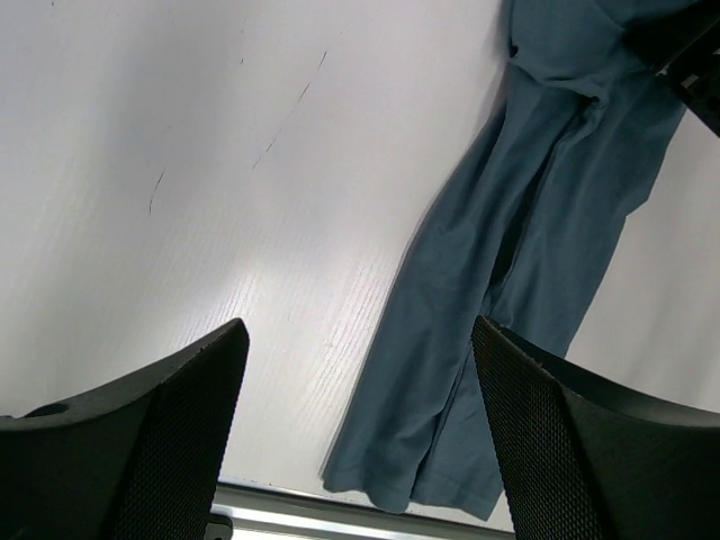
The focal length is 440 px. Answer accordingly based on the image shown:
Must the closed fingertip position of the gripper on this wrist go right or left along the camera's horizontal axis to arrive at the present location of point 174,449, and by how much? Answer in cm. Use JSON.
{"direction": "left", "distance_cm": 3.7}

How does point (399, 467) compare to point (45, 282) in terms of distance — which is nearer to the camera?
point (45, 282)

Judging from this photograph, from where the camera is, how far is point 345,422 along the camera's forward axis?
0.361 metres

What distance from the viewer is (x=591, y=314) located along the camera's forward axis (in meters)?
0.424

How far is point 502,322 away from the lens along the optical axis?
1.207 feet

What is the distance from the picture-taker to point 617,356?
44.7cm

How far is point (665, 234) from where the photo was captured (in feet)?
1.427

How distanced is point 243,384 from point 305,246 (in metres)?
0.114

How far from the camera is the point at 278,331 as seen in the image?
33.2 cm

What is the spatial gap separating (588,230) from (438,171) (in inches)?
6.20

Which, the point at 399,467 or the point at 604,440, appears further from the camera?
the point at 399,467

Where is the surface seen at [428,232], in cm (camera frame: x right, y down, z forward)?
(5.3, -3.0, 34.3)

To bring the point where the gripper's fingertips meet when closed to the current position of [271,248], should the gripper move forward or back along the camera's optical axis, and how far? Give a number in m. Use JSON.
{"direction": "forward", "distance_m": 0.169}

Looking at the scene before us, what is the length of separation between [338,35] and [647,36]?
243 mm

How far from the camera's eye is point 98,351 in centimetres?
29.7

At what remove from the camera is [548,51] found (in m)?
0.340

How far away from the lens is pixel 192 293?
1.010ft

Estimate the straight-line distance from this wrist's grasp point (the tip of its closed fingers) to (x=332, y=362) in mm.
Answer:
209

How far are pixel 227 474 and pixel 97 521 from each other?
1.001 feet

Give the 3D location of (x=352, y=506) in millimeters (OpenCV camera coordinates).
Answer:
(-6, 210, 385)

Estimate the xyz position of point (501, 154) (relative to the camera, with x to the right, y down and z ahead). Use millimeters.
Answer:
(113, -92, 347)

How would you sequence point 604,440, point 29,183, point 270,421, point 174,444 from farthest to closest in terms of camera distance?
point 270,421
point 29,183
point 174,444
point 604,440

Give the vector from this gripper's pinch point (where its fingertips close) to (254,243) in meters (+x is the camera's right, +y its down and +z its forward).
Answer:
(-0.073, -0.037, 0.165)

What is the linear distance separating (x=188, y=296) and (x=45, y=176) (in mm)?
113

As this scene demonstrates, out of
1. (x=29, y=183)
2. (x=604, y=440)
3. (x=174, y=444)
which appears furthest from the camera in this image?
(x=29, y=183)

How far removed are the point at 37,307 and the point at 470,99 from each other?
0.340 m

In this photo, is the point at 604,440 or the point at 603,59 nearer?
the point at 604,440
